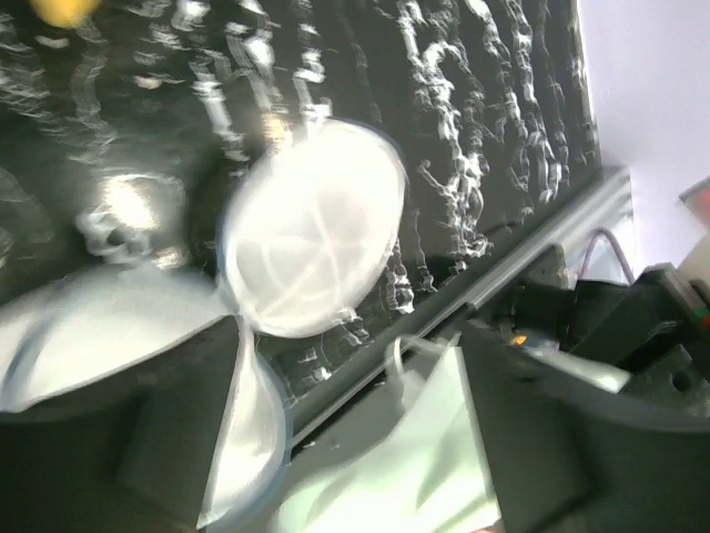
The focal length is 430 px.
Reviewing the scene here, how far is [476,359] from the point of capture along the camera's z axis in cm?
12.6

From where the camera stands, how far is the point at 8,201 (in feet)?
0.760

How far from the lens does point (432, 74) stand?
1.296 feet

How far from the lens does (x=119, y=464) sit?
0.234 feet

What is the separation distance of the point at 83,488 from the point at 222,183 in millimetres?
258

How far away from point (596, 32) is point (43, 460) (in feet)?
2.251

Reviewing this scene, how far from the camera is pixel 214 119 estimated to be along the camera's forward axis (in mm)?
289

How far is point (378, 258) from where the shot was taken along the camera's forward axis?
15.33 inches

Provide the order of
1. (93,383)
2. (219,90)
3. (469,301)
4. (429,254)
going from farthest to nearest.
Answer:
(469,301) → (429,254) → (219,90) → (93,383)

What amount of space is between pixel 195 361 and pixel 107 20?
0.795 ft

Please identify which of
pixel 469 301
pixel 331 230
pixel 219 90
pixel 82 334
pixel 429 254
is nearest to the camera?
pixel 82 334

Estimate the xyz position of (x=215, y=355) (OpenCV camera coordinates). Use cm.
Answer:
(-3.9, 2.3, 11.8)

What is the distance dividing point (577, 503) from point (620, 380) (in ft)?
0.426

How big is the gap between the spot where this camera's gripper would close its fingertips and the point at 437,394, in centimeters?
4.8

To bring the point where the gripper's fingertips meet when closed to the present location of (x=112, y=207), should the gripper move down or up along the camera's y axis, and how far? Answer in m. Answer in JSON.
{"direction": "up", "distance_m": 0.058}

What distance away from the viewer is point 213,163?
293mm

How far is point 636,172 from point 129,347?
70.1 cm

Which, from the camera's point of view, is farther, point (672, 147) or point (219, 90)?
point (672, 147)

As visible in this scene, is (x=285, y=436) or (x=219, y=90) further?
(x=285, y=436)

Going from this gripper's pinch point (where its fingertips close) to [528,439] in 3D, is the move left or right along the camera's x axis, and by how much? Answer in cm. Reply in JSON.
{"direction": "right", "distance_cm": 3.7}

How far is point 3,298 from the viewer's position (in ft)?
0.775

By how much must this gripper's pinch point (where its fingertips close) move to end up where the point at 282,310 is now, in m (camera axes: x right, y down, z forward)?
(-0.056, 0.012, 0.190)

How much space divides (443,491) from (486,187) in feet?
1.219

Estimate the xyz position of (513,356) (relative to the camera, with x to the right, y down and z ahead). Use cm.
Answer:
(3.8, 2.1, 10.5)

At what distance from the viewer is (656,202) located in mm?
644

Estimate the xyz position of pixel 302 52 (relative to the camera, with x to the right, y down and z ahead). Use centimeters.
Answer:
(-4.0, -16.1, 31.8)
